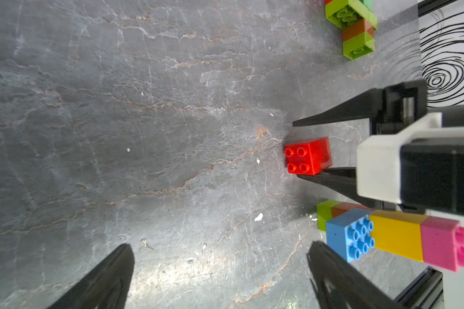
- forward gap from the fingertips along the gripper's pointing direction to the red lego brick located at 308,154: 4 inches
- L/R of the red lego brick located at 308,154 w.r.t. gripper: right
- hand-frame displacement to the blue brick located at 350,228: 5 inches right, then 2 inches down, then 3 inches forward
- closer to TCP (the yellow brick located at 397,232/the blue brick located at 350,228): the blue brick
